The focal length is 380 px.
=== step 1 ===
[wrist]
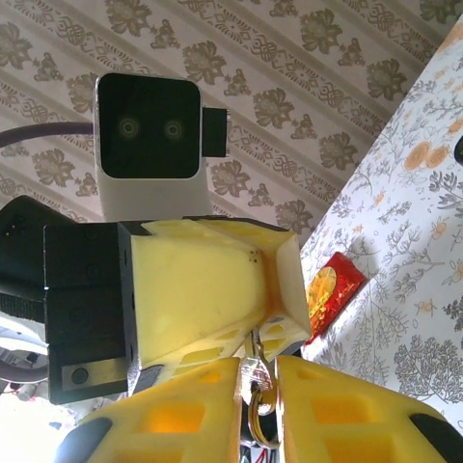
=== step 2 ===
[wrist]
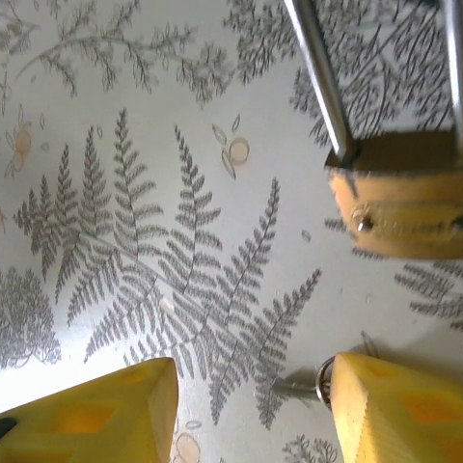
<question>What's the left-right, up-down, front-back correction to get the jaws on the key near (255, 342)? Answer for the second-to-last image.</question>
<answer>Approximately 1 millimeter to the left, 10 millimeters up and 0 millimeters forward.</answer>
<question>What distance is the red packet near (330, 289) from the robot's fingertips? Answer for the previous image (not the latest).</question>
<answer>I'd put it at 357 millimeters.</answer>
